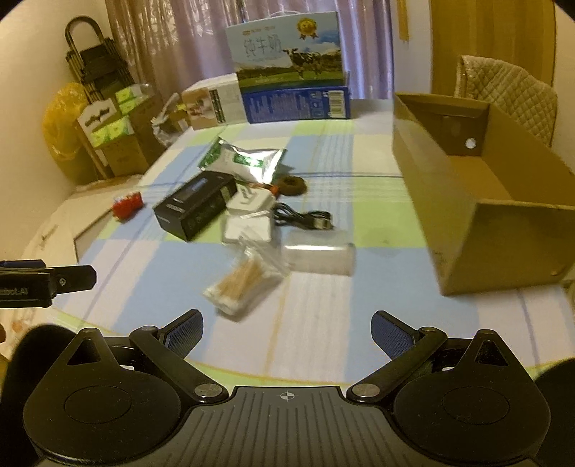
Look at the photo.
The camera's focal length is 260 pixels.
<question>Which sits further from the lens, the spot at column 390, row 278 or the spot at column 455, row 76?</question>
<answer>spot at column 455, row 76</answer>
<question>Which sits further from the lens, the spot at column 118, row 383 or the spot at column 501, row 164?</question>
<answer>spot at column 501, row 164</answer>
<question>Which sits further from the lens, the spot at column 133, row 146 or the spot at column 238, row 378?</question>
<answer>spot at column 133, row 146</answer>
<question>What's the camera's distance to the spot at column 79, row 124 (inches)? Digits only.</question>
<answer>41.3</answer>
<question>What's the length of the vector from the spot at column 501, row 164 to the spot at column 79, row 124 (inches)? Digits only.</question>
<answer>70.3</answer>
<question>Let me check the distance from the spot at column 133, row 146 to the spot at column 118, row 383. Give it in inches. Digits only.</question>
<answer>55.1</answer>
